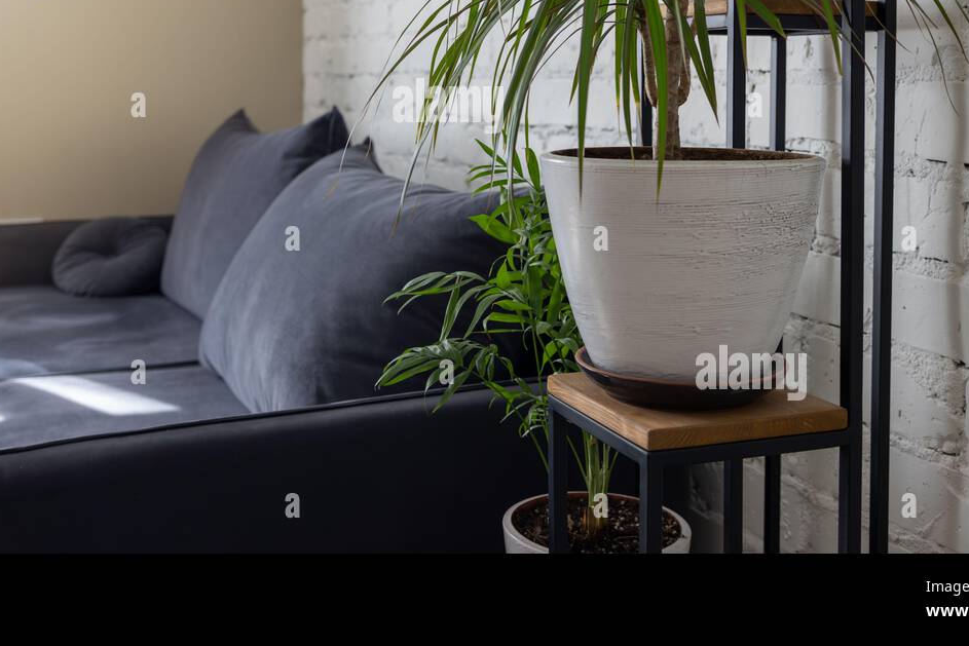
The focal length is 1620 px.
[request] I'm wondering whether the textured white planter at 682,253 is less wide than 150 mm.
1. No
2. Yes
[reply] 1. No
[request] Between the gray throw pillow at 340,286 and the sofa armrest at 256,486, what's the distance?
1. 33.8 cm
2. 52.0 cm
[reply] 2. 52.0 cm
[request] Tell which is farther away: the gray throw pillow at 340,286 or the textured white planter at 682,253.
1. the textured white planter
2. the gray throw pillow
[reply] 2. the gray throw pillow
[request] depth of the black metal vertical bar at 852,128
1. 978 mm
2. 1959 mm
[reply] 2. 1959 mm
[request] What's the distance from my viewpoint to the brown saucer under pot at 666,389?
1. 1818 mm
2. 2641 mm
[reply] 1. 1818 mm
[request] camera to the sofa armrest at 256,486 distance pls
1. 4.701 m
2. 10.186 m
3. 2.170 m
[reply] 3. 2.170 m
